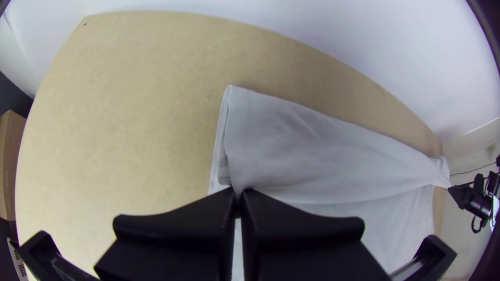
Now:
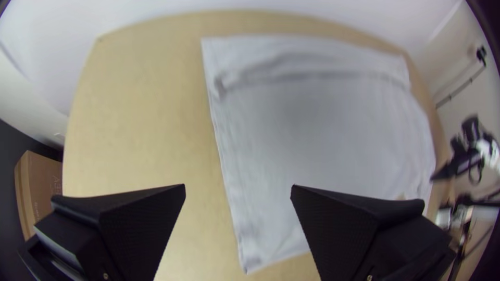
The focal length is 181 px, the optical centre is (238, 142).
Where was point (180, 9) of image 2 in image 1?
[209, 5]
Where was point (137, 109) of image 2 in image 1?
[89, 198]
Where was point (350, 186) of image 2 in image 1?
out of view
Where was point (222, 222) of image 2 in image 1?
out of view
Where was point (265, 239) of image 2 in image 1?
out of view
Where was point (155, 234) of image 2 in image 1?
on the gripper
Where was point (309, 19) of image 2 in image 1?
[379, 88]
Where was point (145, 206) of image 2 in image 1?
on the gripper
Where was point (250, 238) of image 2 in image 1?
out of view
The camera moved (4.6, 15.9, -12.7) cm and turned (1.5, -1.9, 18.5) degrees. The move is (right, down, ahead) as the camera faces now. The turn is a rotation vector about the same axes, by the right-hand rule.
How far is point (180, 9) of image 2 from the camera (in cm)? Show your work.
In image 1: (209, 5)
Lens distortion: too large to triangulate
Estimated depth ≈ 34.1 cm
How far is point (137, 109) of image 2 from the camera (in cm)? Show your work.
In image 1: (89, 198)
Lens distortion: too large to triangulate
Estimated depth ≈ 25.7 cm
